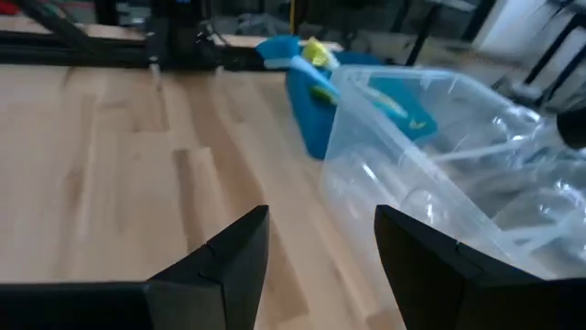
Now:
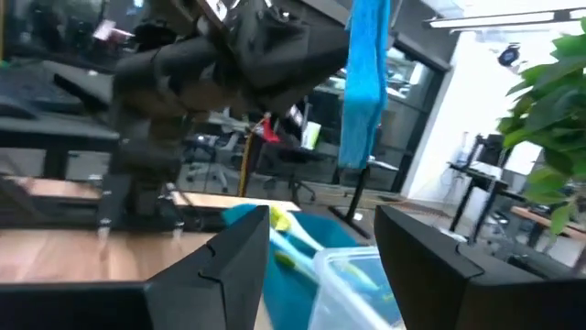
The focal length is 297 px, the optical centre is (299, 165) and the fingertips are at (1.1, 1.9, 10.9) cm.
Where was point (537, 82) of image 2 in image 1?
out of view
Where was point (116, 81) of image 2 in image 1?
out of view
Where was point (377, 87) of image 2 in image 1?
out of view
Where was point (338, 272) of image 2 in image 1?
[365, 95]
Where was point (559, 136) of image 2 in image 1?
out of view
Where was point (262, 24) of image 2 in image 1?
out of view
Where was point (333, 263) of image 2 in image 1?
[354, 83]
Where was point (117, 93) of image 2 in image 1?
out of view
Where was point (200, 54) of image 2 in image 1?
out of view
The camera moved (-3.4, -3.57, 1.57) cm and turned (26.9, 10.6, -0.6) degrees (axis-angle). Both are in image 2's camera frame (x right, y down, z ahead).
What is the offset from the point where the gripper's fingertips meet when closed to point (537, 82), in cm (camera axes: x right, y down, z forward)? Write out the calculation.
Match in image 1: out of view, so can't triangulate
Depth ≈ 24.9 cm
Right of the camera ≈ 20.2 cm
Down from the camera ≈ -7.0 cm
From the fingertips = (right, down, depth) - fingertips = (20.2, -7.0, 24.9) - (1.1, 1.9, 10.9) = (19.1, -8.9, 14.0) cm
Between the fingers? no
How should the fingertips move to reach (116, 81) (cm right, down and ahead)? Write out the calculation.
Match in image 1: out of view, so can't triangulate
Depth ≈ 24.7 cm
Right of the camera ≈ -15.4 cm
Down from the camera ≈ -7.1 cm
From the fingertips = (right, down, depth) - fingertips = (-15.4, -7.1, 24.7) - (1.1, 1.9, 10.9) = (-16.5, -9.0, 13.8) cm
Between the fingers? no
